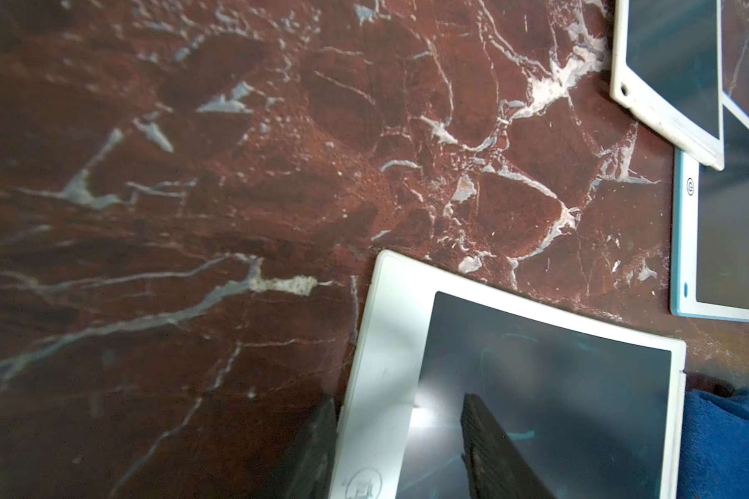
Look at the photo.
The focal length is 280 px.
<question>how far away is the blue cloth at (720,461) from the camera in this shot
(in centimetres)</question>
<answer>19.2 centimeters</answer>
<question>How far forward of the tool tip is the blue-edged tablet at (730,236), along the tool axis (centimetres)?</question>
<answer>16.9 centimeters</answer>
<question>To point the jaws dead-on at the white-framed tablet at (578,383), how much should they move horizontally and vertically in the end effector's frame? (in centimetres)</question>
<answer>right: 9.9 centimeters, down: 4.4 centimeters</answer>
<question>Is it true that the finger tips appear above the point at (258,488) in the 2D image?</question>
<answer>yes</answer>
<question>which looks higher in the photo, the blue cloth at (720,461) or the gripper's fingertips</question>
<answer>the gripper's fingertips</answer>
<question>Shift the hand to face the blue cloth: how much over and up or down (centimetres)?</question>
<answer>right: 22.1 centimeters, down: 12.2 centimeters</answer>
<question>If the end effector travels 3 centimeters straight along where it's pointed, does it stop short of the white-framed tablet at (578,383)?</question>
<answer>yes</answer>
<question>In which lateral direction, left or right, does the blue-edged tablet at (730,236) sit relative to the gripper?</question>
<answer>right</answer>
